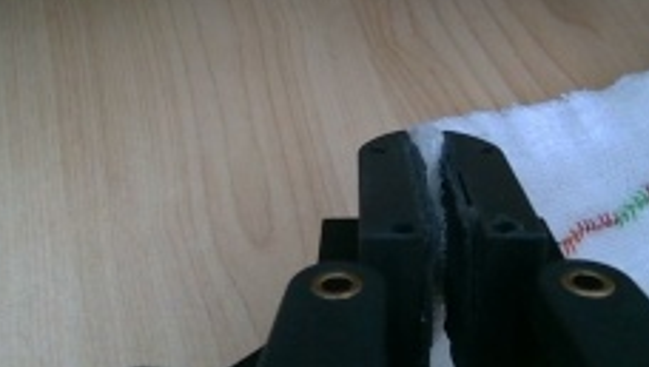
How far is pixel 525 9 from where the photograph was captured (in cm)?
21.5

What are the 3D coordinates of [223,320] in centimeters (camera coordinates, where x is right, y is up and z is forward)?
(-2.4, -3.2, 15.2)

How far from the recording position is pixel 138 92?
7.06 inches

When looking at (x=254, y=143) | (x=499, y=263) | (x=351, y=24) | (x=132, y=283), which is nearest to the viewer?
(x=499, y=263)

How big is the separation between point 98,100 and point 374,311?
135 mm

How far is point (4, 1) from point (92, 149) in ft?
0.199

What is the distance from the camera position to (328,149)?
0.583 ft

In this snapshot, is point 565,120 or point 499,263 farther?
point 565,120

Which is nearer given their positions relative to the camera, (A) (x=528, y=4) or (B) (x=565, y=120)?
(B) (x=565, y=120)

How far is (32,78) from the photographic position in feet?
0.583

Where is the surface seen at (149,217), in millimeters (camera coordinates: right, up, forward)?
(-44, -8, 162)

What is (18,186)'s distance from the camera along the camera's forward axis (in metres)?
0.162

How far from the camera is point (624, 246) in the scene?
0.167 meters

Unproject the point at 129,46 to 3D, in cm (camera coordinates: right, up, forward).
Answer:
(-5.8, 4.1, 18.7)

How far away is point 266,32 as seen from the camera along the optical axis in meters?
0.195

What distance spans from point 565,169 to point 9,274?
0.147 metres

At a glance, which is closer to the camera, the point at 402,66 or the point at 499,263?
the point at 499,263

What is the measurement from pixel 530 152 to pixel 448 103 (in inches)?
1.18

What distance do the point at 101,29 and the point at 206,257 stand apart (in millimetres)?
81

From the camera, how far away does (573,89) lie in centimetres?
19.8

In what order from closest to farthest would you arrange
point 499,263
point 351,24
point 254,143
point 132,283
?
point 499,263 → point 132,283 → point 254,143 → point 351,24

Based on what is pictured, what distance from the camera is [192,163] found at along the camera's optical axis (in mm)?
171

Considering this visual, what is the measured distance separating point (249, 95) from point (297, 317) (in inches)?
4.97
